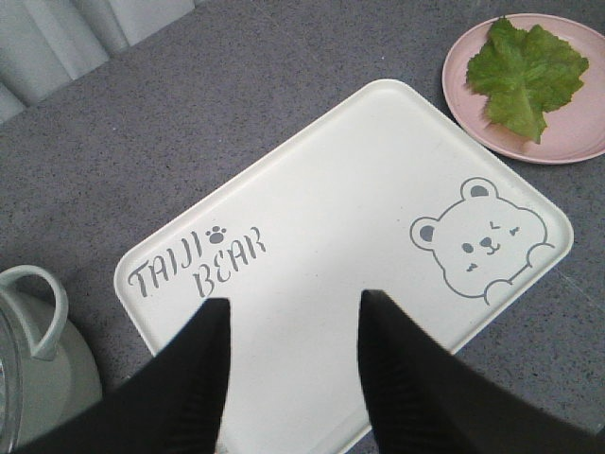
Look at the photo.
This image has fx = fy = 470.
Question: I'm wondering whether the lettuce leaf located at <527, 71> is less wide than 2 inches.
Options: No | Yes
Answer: No

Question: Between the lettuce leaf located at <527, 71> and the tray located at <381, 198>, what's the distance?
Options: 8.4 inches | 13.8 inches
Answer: 8.4 inches

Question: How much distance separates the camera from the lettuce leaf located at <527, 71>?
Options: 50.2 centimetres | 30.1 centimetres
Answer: 50.2 centimetres

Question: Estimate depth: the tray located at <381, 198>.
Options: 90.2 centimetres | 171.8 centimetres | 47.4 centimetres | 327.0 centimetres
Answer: 47.4 centimetres

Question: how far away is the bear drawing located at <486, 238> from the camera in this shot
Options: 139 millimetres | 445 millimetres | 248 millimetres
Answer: 445 millimetres

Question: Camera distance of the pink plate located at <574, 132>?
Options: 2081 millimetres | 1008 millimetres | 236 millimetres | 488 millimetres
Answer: 488 millimetres

